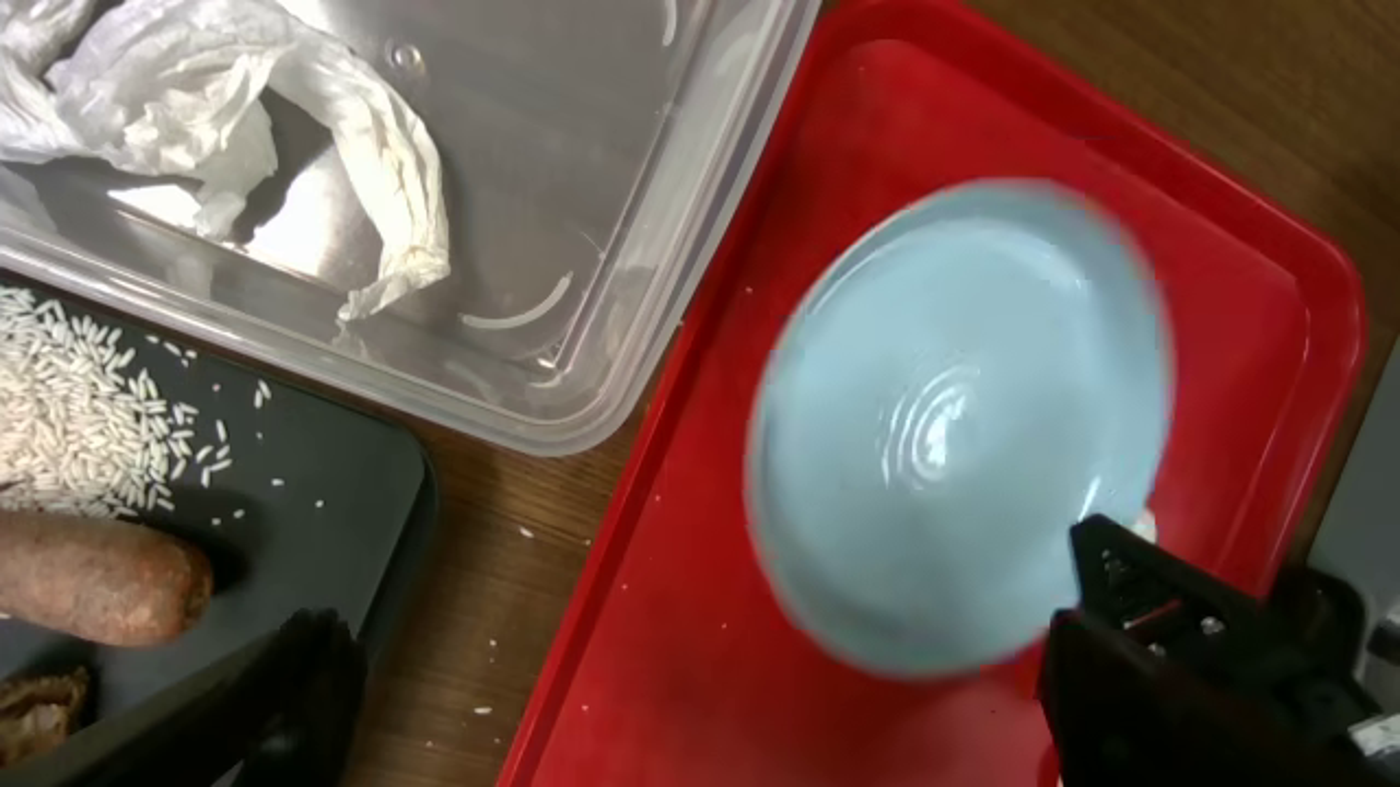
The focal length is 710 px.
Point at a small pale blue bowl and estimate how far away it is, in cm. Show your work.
Pixel: (965, 407)
Edge pixels: (807, 630), (1107, 221)
Span in the image = sqrt((1107 - 807)^2 + (630 - 221)^2) = 507 px
Actual span: about 21.1 cm
Depth = focal length * actual span / span in the image = 710 * 21.1 / 507 = 29.5 cm
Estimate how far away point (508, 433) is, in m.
0.16
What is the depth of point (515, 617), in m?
0.26
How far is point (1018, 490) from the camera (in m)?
0.30
